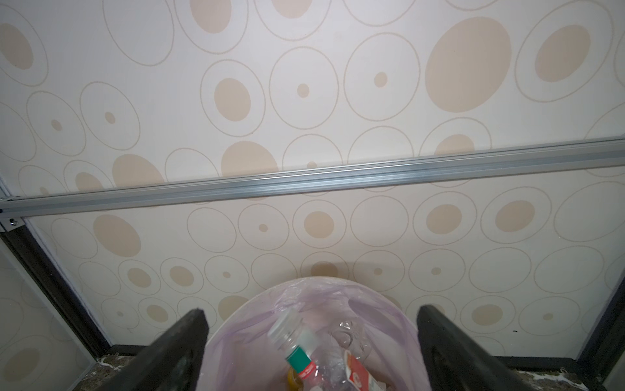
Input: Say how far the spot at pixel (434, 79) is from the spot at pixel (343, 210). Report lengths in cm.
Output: 23.2 centimeters or so.
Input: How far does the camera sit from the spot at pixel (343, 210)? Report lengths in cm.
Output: About 40.2 centimeters.
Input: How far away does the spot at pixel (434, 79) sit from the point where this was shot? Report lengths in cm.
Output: It's roughly 30.3 centimeters from the lens.
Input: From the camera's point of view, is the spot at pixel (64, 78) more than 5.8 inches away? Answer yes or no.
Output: yes
